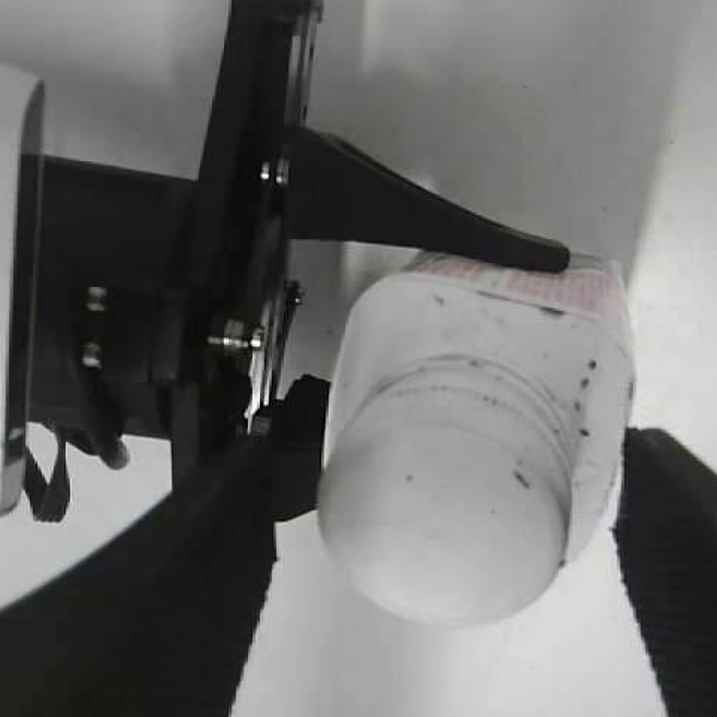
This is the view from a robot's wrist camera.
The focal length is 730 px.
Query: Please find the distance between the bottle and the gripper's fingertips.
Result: Approx. 2.0 cm.
